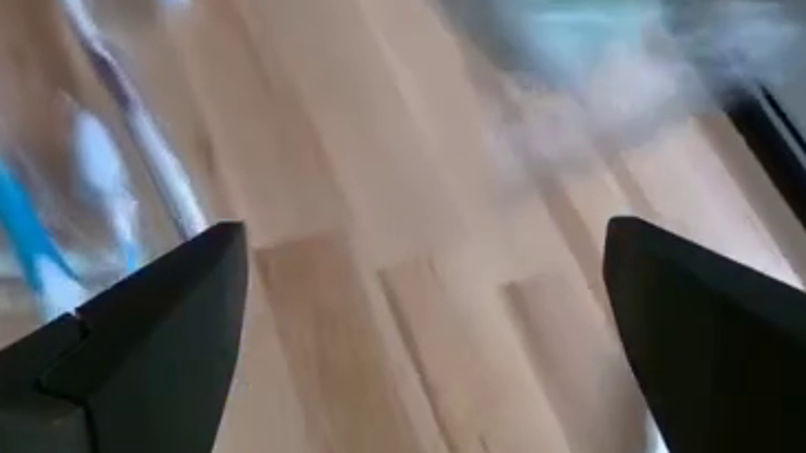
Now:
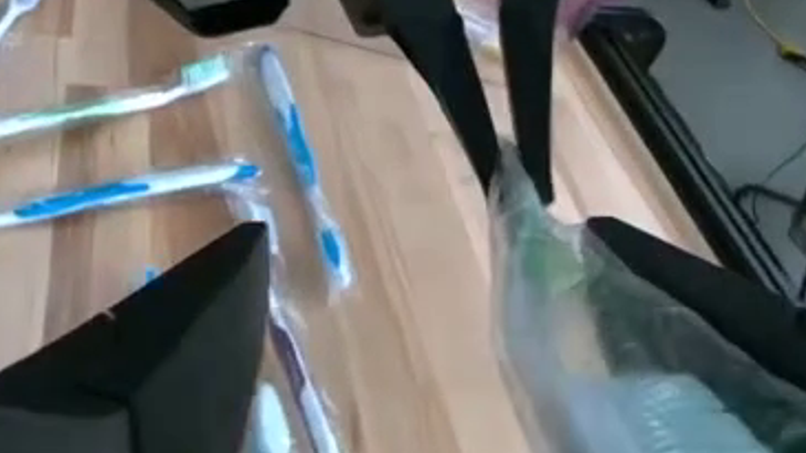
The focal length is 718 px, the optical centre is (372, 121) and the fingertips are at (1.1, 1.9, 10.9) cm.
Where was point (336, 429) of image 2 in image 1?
[179, 150]
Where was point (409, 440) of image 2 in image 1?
[270, 154]
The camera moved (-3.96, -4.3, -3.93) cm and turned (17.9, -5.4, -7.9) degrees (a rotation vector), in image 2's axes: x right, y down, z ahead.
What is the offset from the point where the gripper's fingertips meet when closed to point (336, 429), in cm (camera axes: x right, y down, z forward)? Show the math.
Match in image 1: (179, 150)
Lens distortion: small
Without the rotation = (179, 150) rotated by (-17.9, 5.4, 7.9) degrees = (223, 357)
Parallax in x = 223 - 336 = -113 px
Pixels from centre = 223 - 372 = -149 px
Depth = (focal length * move right - pixels from centre * move ahead) / parallax = (718 * (-3.96) - (-149) * (-3.93)) / (-113) = (-2843.28 - 585.57) / (-113) = -3428.85 / (-113) = 30.3 cm
Right of the camera = (x - centre x) * depth / focal length = (336 - 372) * 30.3 / 718 = -1.5 cm
Down from the camera = (y - centre y) * depth / focal length = (429 - 121) * 30.3 / 718 = 13.0 cm
Offset = (right, down, depth) - fingertips = (-1.5, 13.0, 30.3) - (1.1, 1.9, 10.9) = (-2.6, 11.1, 19.4) cm
Between the fingers? no
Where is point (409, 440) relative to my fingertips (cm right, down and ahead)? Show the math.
Match in image 1: (270, 154)
Lens distortion: small
Without the rotation = (270, 154) rotated by (-17.9, 5.4, 7.9) degrees = (315, 377)
Parallax in x = 315 - 409 = -94 px
Pixels from centre = 315 - 372 = -57 px
Depth = (focal length * move right - pixels from centre * move ahead) / parallax = (718 * (-3.96) - (-57) * (-3.93)) / (-94) = (-2843.28 - 224.01) / (-94) = -3067.29 / (-94) = 32.6 cm
Right of the camera = (x - centre x) * depth / focal length = (409 - 372) * 32.6 / 718 = 1.7 cm
Down from the camera = (y - centre y) * depth / focal length = (440 - 121) * 32.6 / 718 = 14.5 cm
Offset = (right, down, depth) - fingertips = (1.7, 14.5, 32.6) - (1.1, 1.9, 10.9) = (0.6, 12.6, 21.7) cm
Between the fingers? no
